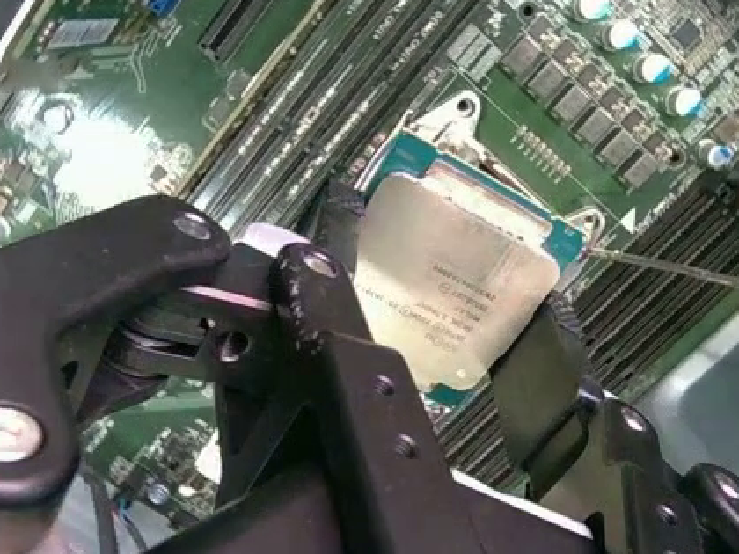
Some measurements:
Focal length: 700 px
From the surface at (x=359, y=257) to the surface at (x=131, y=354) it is 57 millimetres.
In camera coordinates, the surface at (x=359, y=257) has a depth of 145 millimetres.
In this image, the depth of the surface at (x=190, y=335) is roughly 105 millimetres.
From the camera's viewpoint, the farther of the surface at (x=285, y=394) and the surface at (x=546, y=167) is the surface at (x=546, y=167).
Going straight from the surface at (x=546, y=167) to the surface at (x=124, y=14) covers 130 millimetres.
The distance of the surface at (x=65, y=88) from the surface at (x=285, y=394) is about 163 millimetres.
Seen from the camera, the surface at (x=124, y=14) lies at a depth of 185 millimetres.
